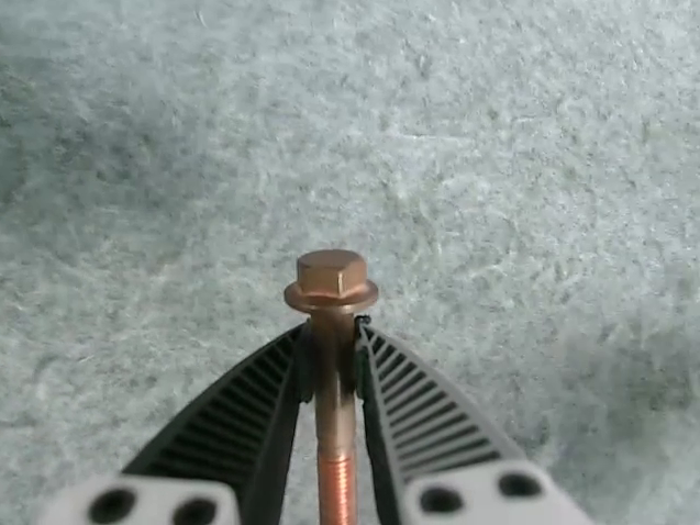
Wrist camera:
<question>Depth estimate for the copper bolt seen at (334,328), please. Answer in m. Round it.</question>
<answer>0.12 m</answer>
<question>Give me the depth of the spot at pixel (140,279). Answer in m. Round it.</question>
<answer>0.20 m</answer>
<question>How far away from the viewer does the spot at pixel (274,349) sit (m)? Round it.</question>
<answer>0.12 m</answer>
